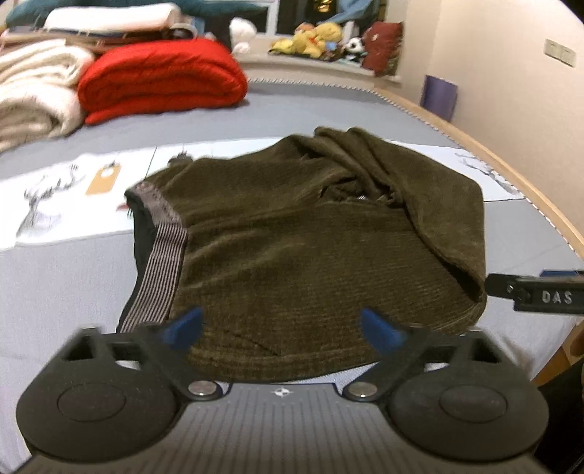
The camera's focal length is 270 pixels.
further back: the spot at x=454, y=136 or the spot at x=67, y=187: The spot at x=454, y=136
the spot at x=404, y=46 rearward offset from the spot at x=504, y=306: 894mm
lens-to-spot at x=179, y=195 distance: 342mm
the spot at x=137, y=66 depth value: 621mm
